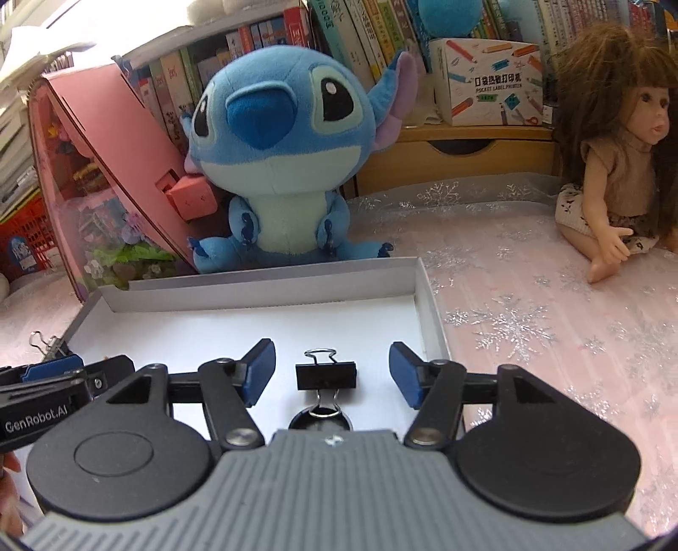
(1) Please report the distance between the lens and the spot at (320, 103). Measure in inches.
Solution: 7.2 in
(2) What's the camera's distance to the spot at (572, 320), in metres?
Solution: 0.177 m
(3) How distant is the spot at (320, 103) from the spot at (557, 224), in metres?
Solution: 0.245 m
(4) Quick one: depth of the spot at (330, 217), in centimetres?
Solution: 23.5 cm
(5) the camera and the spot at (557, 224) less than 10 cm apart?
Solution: no
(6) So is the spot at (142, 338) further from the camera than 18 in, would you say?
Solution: no
